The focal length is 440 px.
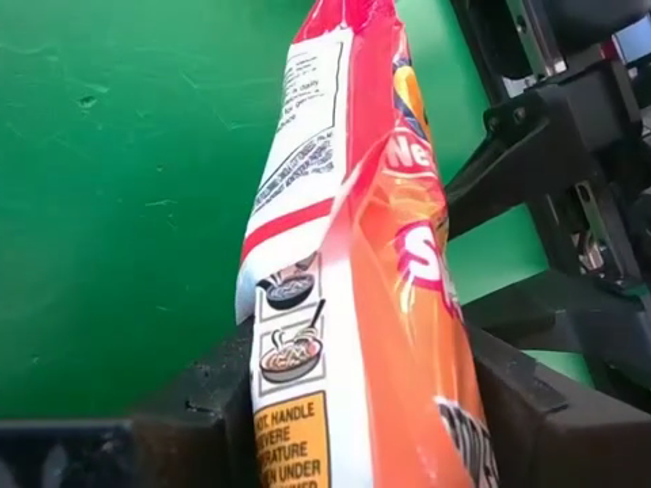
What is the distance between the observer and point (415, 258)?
0.07 m

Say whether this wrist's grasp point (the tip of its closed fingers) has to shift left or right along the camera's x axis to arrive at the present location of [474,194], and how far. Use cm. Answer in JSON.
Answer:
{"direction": "right", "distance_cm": 4.3}

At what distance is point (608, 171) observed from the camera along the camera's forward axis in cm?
14.7

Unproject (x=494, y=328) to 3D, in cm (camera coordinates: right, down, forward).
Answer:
(6.0, 3.0, 15.8)

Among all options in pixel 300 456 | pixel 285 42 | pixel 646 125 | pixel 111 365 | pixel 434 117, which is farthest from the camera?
pixel 434 117

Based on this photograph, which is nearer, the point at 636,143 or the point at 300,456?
the point at 300,456

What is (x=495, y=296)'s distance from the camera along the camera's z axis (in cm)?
16.3

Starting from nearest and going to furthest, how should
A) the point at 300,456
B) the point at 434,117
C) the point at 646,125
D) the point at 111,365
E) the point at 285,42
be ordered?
the point at 300,456 → the point at 111,365 → the point at 646,125 → the point at 285,42 → the point at 434,117

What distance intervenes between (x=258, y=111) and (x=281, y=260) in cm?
10.6

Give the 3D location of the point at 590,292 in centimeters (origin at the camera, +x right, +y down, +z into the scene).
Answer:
(8.9, 1.6, 14.9)

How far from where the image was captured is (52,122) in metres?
0.11

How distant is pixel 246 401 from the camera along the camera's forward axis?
0.235 ft

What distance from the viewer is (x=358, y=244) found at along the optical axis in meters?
0.07

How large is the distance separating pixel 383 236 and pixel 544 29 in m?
0.11

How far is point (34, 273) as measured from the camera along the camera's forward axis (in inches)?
3.88

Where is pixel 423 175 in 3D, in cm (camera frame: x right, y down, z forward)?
(1.9, -1.3, 8.4)

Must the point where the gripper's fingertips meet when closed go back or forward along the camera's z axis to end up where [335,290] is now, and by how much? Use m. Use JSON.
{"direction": "back", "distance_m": 0.038}

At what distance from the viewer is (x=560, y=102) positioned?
5.29 inches

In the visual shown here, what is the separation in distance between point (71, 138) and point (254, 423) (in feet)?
0.29

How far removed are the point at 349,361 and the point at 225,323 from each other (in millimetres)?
75

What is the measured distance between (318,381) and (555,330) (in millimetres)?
117

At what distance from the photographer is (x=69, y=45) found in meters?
0.12

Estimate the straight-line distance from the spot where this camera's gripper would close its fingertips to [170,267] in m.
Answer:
0.06

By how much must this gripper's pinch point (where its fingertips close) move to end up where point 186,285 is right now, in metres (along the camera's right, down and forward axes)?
(-0.047, -0.008, 0.017)

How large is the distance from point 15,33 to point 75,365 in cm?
8.7

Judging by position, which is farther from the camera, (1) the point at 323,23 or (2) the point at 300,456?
(1) the point at 323,23

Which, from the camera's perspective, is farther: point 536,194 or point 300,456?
point 536,194
